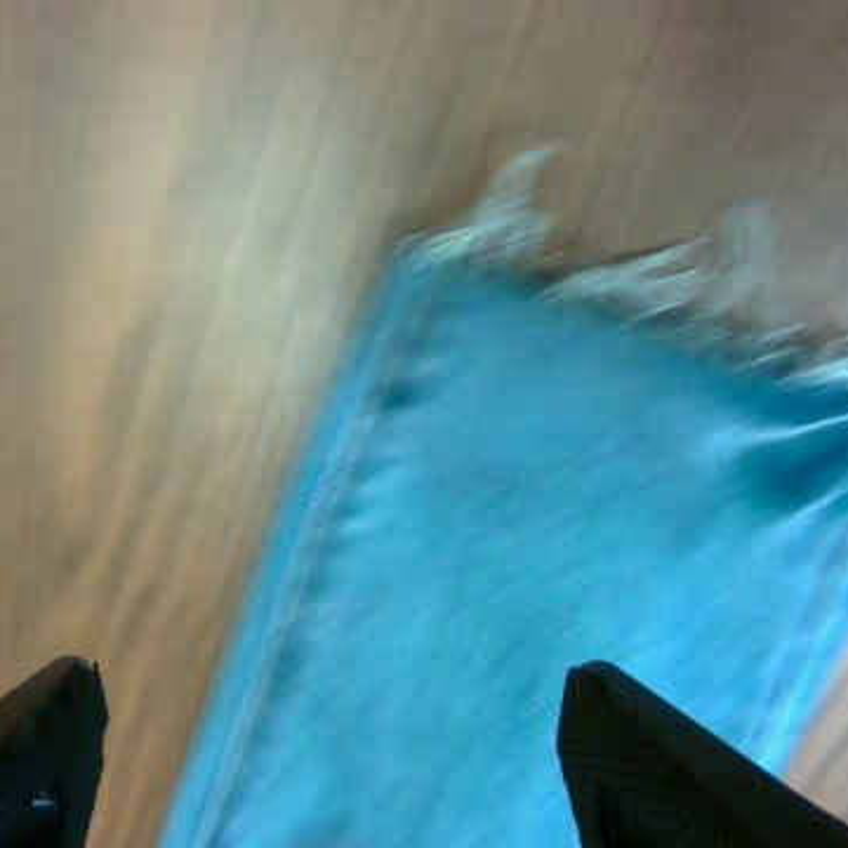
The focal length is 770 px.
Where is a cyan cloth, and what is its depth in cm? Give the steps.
Position in the image: (585, 495)
Endpoints: (274, 538), (816, 704)
Apparent size = sqrt((816 - 274)**2 + (704 - 538)**2) = 567 px
True size ~ 14.6 cm
Distance from the camera = focal length * true size / apparent size = 770 * 14.6 / 567 = 19.8 cm
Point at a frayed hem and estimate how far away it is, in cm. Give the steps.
Position in the image: (696, 293)
Endpoints: (709, 349), (757, 206)
Apparent size = sqrt((757 - 709)**2 + (349 - 206)**2) = 151 px
True size ~ 3.0 cm
Distance from the camera = focal length * true size / apparent size = 770 * 3.0 / 151 = 15.3 cm
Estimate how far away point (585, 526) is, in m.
0.186
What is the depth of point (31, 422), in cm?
20.2
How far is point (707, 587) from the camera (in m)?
0.187
